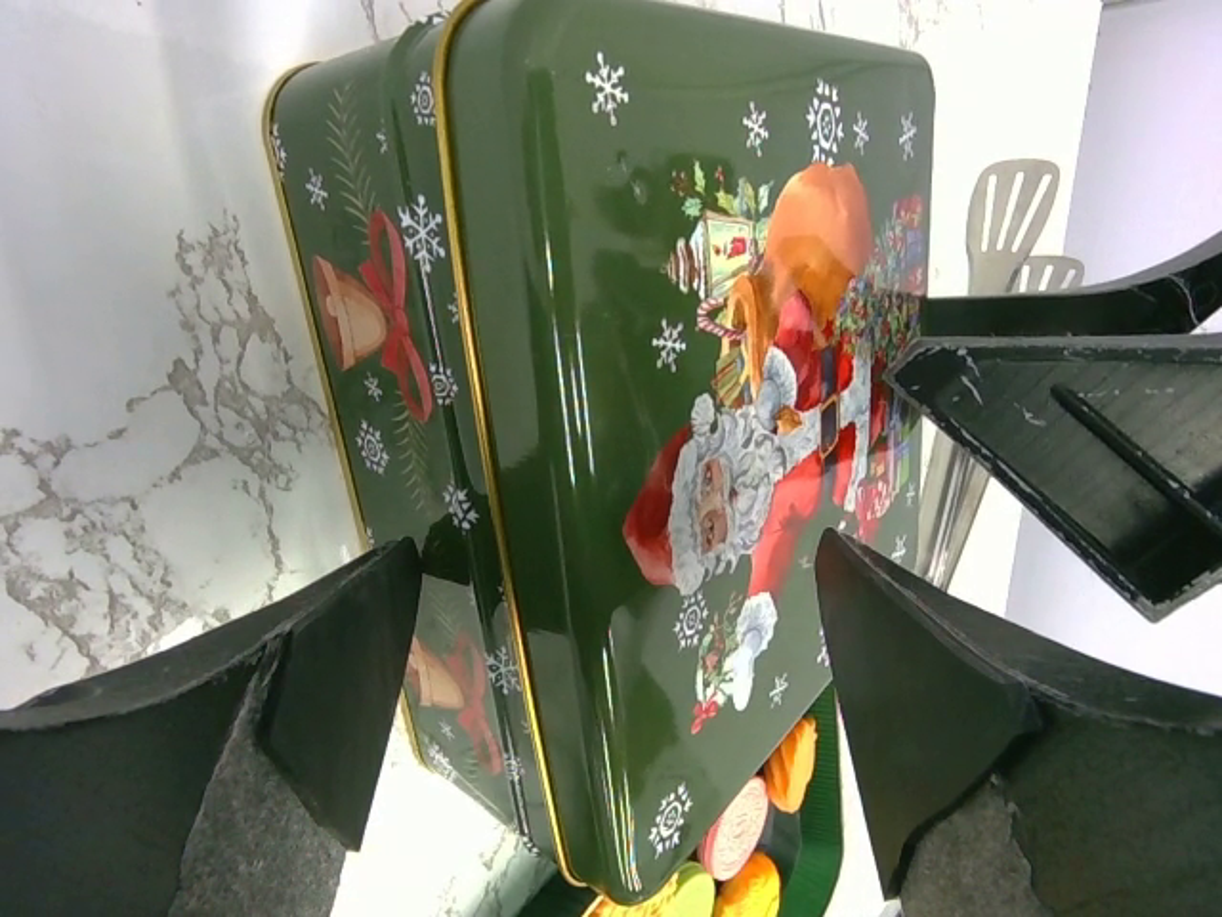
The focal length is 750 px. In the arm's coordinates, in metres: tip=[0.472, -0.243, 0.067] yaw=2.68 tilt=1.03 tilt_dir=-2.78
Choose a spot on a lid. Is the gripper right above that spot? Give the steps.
Lid: at (690, 297)
Going straight down, the gripper lands at: (614, 555)
Gap right in the picture ≈ 0.001 m
Gap up in the picture ≈ 0.050 m
Picture right, in the arm's axes = (cos(yaw), sin(yaw)) = (cos(2.68), sin(2.68)) = (-0.895, 0.445)
Picture up, in the arm's axes = (-sin(yaw), cos(yaw)) = (-0.445, -0.895)
Move = gap right × picture right + gap up × picture up = 0.001 × (-0.895, 0.445) + 0.050 × (-0.445, -0.895) = (-0.023, -0.044) m
Goal = tip + move = (0.472, -0.243) + (-0.023, -0.044) = (0.449, -0.287) m
Distance to move = √((-0.023)² + (-0.044)²) = 0.050 m
Lined up (within 0.02 m)? 0.050 ≥ 0.02, so no
